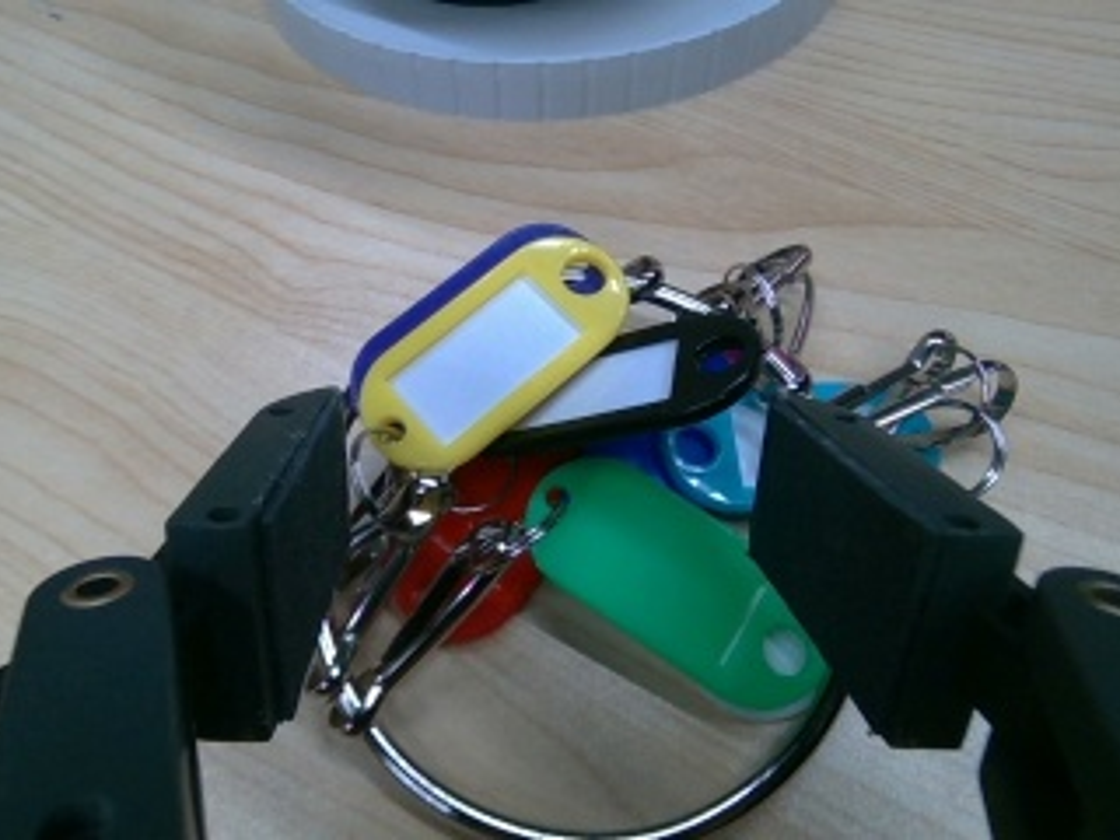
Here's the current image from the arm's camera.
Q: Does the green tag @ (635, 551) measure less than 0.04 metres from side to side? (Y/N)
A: Y
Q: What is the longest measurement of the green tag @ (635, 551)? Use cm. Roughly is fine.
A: I'd say 5 centimetres.
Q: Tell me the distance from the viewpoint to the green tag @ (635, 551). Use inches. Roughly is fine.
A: Its depth is about 4 inches.
